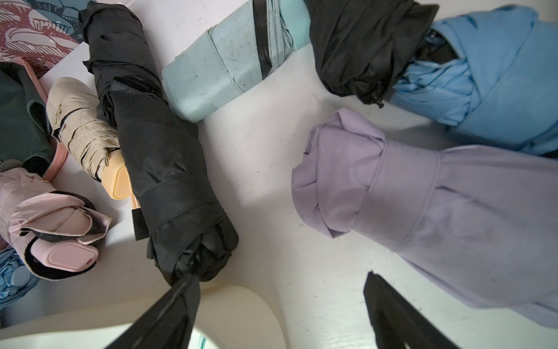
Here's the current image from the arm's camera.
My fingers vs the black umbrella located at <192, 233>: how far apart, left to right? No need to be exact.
Left by 0.07 m

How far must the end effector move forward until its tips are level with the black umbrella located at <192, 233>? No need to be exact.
0.05 m

